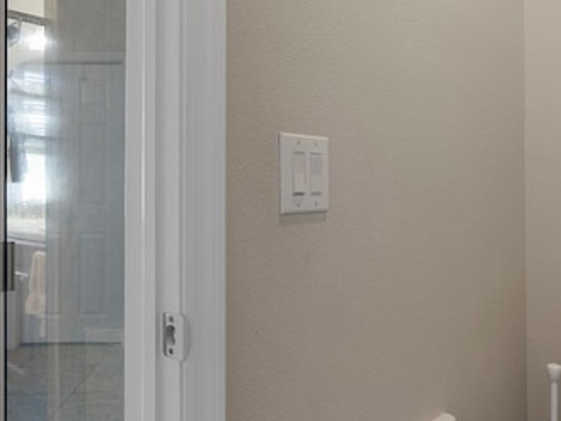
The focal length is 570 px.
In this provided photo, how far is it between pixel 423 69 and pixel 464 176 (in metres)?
0.33

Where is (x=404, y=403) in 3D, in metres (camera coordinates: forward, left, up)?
(1.20, -0.25, -0.39)

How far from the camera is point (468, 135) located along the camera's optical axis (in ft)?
4.79

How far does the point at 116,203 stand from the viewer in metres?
1.25

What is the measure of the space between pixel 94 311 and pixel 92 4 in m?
0.75

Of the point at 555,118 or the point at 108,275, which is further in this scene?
the point at 555,118

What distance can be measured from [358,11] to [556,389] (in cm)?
130

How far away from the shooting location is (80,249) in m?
1.40

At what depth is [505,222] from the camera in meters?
1.70

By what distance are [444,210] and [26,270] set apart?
113 centimetres

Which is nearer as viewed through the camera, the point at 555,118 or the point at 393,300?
the point at 393,300

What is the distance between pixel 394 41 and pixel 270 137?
1.46ft

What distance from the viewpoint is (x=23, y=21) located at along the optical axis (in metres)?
1.56

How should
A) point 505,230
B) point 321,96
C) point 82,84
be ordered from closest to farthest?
point 321,96 < point 82,84 < point 505,230

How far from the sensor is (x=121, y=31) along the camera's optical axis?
121cm

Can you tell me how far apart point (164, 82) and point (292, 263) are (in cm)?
35

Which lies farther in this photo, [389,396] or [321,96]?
[389,396]

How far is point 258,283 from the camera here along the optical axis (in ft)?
2.77

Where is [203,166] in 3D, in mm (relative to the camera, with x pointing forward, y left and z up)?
(737, 101, 59)

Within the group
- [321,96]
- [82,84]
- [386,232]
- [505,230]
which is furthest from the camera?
[505,230]

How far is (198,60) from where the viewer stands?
73cm

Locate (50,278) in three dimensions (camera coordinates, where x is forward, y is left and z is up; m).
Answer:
(1.52, 0.62, -0.18)

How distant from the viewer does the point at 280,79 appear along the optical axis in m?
0.87
